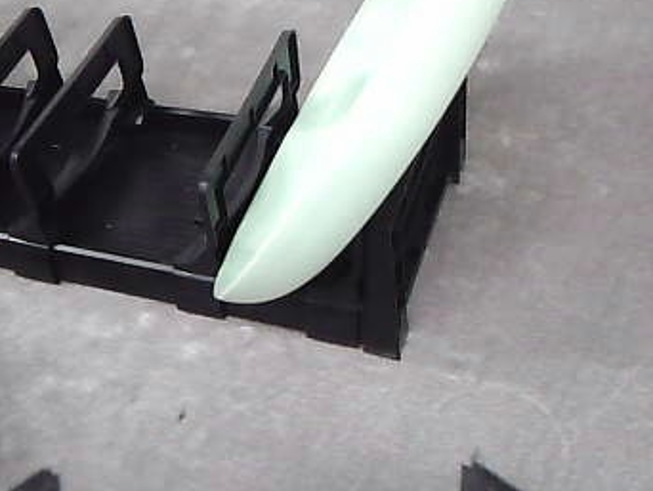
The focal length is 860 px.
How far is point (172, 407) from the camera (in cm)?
35.9
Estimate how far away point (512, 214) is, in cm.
39.6
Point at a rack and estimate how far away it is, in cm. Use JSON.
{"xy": [56, 182], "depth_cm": 40.8}
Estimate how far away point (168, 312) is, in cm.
39.1
